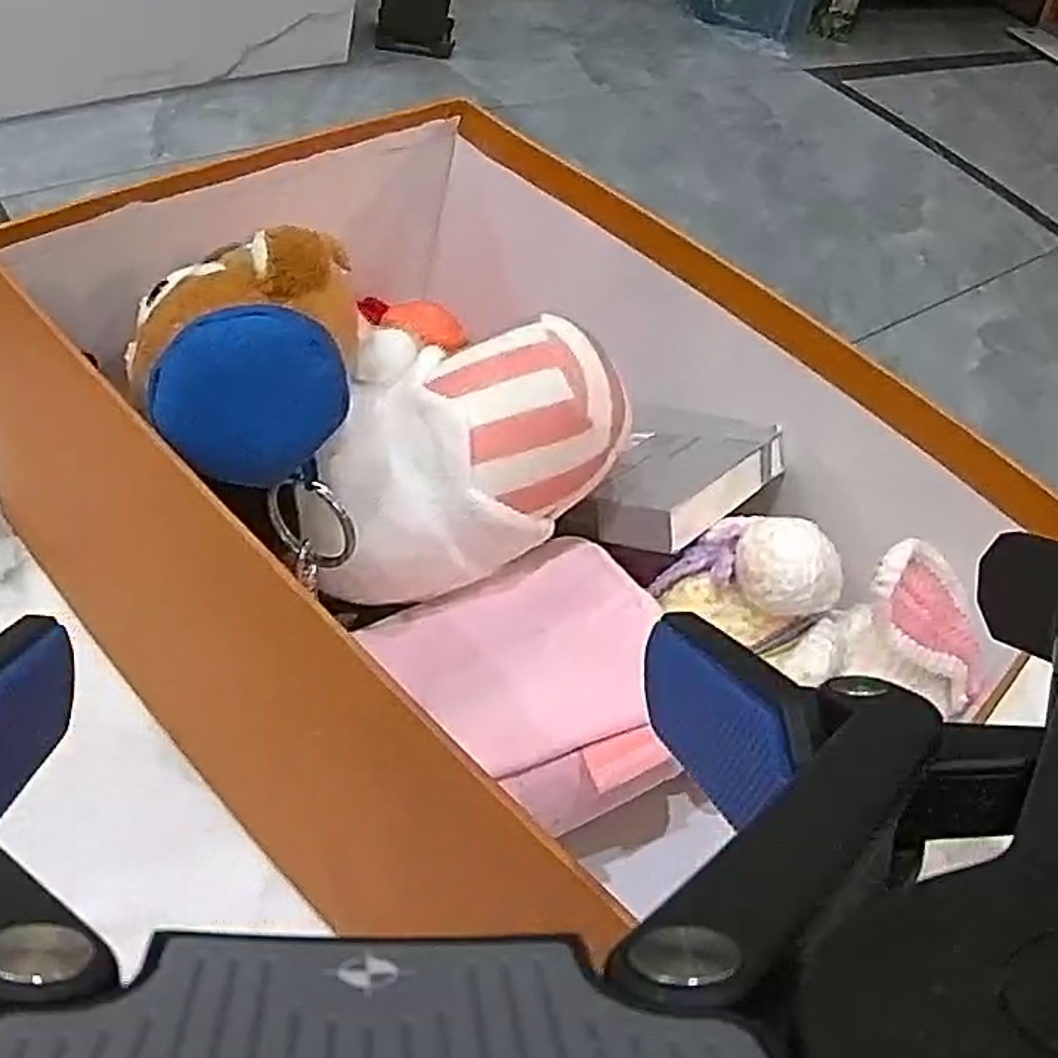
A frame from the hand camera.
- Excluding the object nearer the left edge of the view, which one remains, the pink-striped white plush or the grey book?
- The grey book
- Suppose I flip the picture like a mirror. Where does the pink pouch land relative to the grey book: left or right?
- Right
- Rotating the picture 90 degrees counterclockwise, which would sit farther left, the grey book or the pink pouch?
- The grey book
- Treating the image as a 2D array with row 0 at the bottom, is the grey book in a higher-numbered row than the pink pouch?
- Yes
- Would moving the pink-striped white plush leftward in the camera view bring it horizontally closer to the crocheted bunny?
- No
